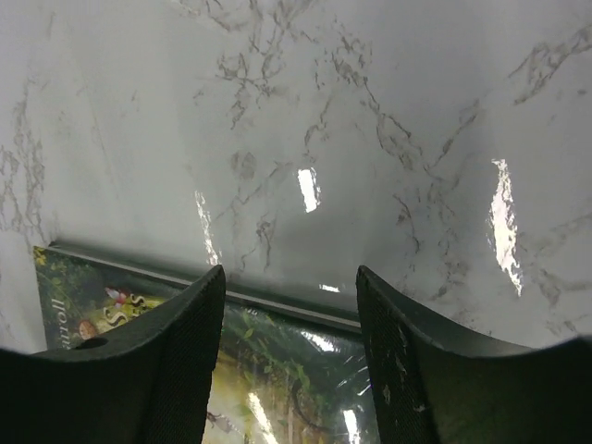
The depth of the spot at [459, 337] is 0.077m.
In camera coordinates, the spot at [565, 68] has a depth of 0.113m.
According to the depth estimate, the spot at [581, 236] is 0.121m from the camera.
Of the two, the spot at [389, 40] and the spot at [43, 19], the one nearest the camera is the spot at [389, 40].
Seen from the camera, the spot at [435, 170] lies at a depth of 0.134m.
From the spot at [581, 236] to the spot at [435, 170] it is 0.053m.
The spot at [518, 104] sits 0.119m from the camera.
